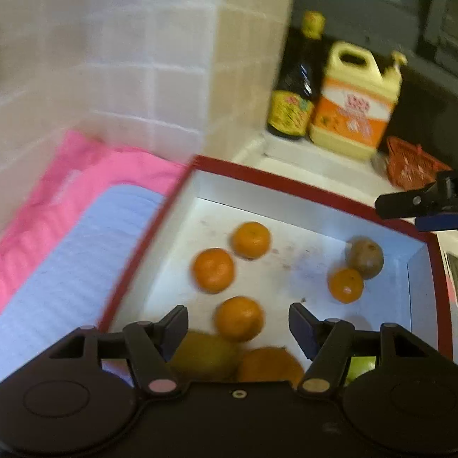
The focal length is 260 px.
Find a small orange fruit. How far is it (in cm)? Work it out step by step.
Pixel: (238, 319)
Opposite edges: (218, 331), (261, 307)
Size in the image = sqrt((261 - 218)^2 + (331 - 307)^2) = 49 px
True size: about 4.3 cm
Depth = focal length * true size / size in the image = 260 * 4.3 / 49 = 22.8 cm
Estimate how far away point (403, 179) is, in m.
0.428
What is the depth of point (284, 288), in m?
0.269
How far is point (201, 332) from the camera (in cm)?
19.5
